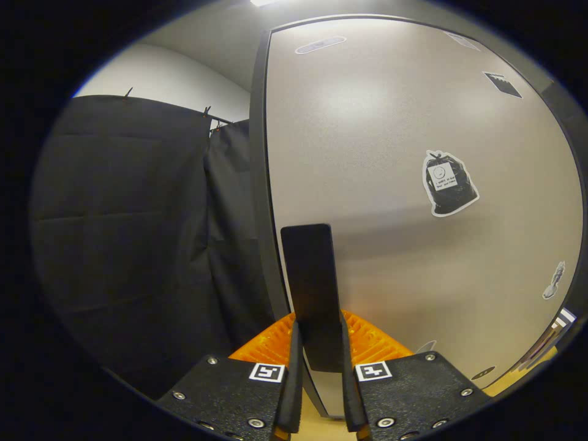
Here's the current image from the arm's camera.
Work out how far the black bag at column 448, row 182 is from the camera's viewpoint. Depth: 0.110 m.
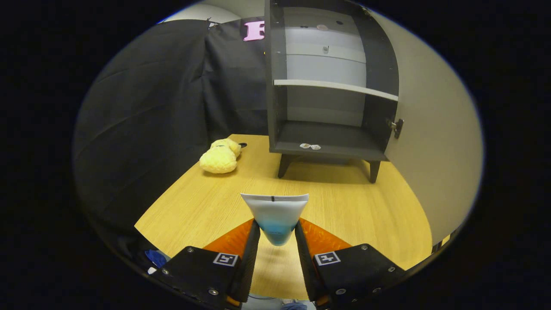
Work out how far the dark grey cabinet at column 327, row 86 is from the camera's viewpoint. Depth: 0.272 m.
